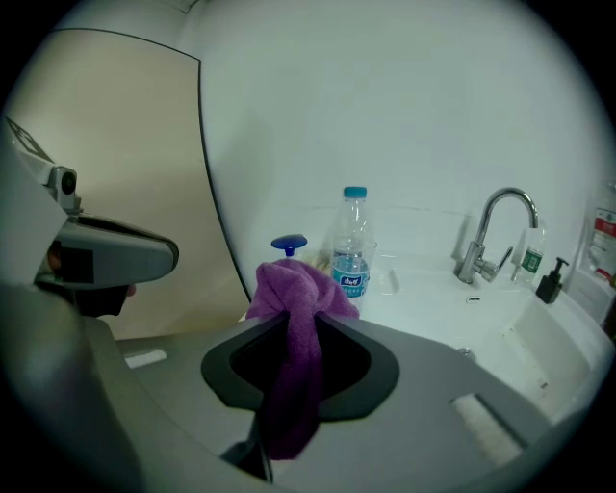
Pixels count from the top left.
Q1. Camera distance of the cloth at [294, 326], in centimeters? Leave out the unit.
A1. 9.0

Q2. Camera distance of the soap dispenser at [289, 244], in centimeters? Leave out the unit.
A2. 14.5

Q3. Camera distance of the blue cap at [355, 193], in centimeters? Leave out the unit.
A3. 18.5

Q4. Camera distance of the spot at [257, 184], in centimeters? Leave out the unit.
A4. 45.3

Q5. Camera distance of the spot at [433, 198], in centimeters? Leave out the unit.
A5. 30.8

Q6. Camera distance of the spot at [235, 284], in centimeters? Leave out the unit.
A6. 57.6

